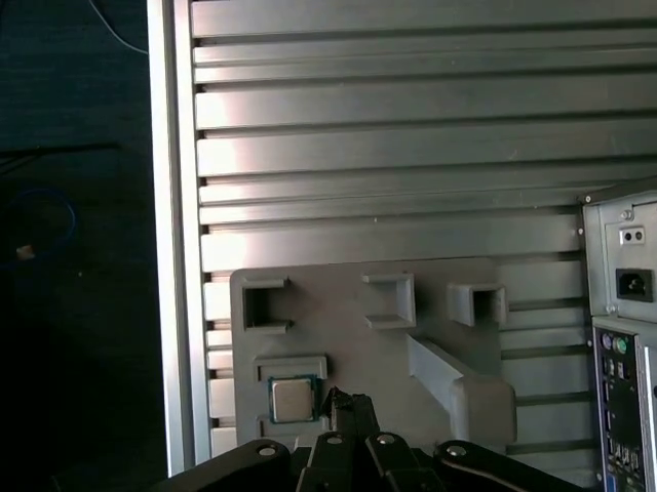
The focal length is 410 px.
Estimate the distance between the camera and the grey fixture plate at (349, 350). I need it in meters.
0.330

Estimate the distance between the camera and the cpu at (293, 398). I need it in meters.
0.313

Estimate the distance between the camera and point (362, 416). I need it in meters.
0.139

